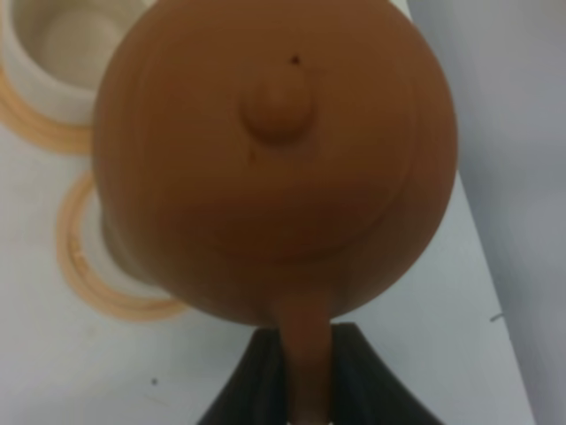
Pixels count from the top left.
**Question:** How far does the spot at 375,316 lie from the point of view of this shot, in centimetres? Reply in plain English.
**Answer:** Somewhere near 28.2 centimeters.

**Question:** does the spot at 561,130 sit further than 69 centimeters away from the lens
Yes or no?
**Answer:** No.

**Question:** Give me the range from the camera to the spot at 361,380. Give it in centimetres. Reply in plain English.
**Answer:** The spot at 361,380 sits about 9.0 centimeters away.

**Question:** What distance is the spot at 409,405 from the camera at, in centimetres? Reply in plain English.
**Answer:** 8.2 centimeters from the camera.

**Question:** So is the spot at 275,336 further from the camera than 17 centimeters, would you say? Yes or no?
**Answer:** No.

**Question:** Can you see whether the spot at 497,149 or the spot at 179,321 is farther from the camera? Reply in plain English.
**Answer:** The spot at 497,149 is further away.

